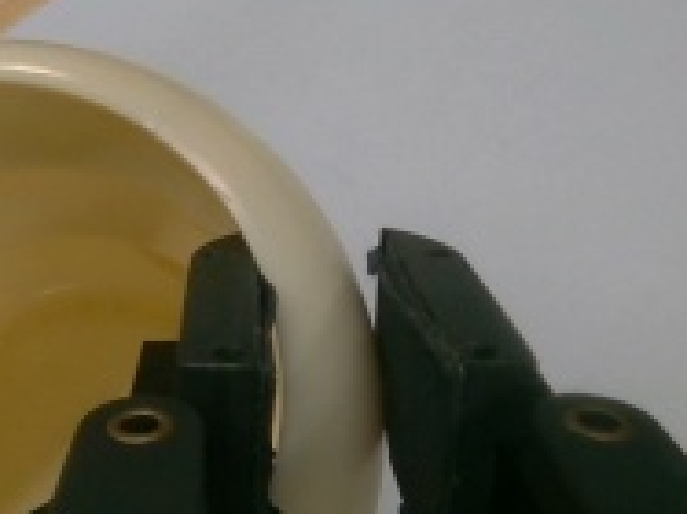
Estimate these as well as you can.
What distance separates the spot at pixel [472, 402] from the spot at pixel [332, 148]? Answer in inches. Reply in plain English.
Around 8 inches.
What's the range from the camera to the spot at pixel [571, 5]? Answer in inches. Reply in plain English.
Maybe 12 inches.
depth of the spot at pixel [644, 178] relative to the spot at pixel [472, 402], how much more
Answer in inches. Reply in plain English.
Looks like 8 inches.
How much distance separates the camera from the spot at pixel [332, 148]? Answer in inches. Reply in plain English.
I'd say 11 inches.
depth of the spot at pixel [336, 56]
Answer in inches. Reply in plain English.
About 12 inches.
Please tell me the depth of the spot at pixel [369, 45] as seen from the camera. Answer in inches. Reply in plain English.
Its depth is about 12 inches.
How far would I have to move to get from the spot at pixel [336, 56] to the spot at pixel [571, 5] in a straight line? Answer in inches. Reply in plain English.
Straight line: 3 inches.
